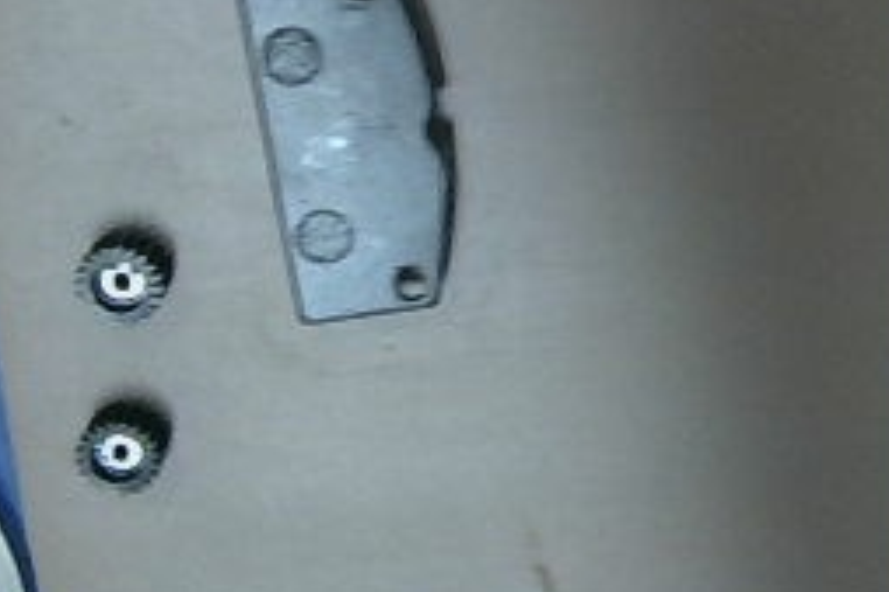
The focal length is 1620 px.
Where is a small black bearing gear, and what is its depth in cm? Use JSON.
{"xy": [127, 443], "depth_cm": 43.6}
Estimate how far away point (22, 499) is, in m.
0.447
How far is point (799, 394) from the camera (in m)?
0.445
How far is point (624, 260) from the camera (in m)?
0.432
